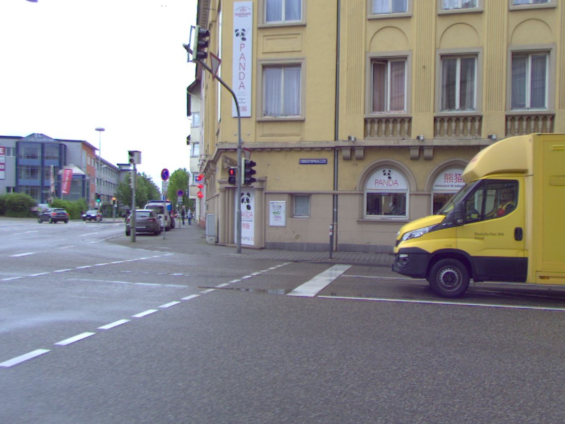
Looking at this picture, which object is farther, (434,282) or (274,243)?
(274,243)

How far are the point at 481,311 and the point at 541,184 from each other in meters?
2.48

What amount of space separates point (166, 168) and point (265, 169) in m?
7.13

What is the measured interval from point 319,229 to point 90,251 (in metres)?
7.62

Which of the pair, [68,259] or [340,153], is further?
[340,153]

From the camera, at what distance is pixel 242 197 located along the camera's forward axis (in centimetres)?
1894

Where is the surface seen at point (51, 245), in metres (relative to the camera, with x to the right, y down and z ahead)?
(-8.08, 1.14, 17.05)

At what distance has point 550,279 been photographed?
25.8 ft

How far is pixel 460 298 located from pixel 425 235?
120 centimetres

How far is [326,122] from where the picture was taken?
17.0 m

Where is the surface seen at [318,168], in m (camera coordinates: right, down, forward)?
(1.31, -1.50, 17.12)

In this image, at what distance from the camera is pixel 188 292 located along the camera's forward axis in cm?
827

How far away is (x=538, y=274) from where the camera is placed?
7.89 m

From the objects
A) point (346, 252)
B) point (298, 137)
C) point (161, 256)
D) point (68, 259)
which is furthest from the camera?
point (298, 137)

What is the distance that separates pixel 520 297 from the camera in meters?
8.19

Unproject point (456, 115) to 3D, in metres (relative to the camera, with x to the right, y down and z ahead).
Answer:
(5.83, -3.12, 15.73)

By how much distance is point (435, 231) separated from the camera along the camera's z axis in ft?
27.4

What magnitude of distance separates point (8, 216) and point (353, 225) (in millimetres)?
59942

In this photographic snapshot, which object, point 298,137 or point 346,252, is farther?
point 298,137

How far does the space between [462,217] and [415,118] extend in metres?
8.54

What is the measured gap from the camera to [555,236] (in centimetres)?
782

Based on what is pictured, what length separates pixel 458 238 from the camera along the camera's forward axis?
27.1 feet

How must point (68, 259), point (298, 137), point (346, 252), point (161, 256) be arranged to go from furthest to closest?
point (298, 137), point (346, 252), point (161, 256), point (68, 259)
